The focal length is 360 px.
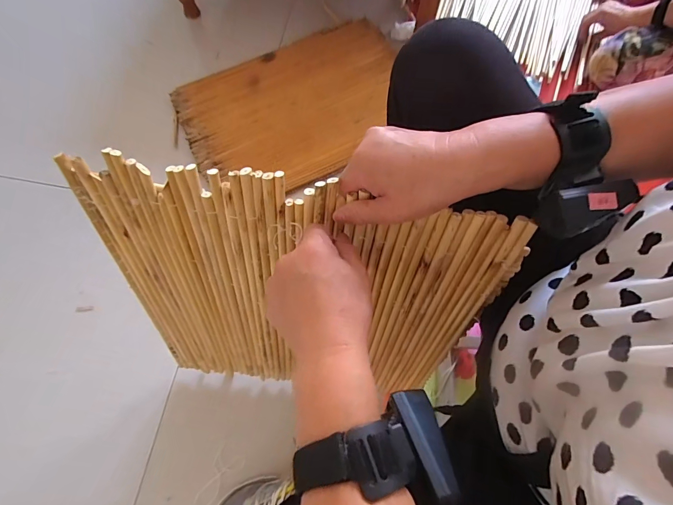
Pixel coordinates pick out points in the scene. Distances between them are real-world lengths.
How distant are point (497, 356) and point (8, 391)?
0.826 metres

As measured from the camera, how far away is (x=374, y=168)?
267mm

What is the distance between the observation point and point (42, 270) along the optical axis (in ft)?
2.361

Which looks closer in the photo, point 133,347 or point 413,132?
point 413,132

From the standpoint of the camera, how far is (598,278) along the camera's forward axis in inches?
11.03

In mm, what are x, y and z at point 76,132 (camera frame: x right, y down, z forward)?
(-801, -370, 1103)

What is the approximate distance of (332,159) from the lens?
793 millimetres

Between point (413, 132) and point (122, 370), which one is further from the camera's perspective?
point (122, 370)

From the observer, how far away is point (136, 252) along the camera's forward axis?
40.5cm

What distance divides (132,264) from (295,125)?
52.2 centimetres

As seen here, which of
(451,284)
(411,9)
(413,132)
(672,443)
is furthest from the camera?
(411,9)

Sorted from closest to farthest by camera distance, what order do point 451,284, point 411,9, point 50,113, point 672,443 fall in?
point 672,443, point 451,284, point 411,9, point 50,113

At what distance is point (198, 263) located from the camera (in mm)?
407

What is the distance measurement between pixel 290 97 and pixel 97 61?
648 mm

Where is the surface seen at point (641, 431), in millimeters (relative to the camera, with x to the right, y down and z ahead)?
(159, 94, 187)

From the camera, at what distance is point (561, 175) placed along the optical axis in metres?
0.270

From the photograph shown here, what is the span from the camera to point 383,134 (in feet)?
0.909

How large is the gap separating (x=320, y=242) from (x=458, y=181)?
0.110 metres

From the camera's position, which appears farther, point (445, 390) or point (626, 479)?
point (445, 390)

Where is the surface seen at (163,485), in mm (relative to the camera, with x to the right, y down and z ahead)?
(-294, 398, 611)

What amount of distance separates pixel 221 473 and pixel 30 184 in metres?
0.712

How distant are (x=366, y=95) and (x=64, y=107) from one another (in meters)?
0.917

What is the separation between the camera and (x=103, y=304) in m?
0.705
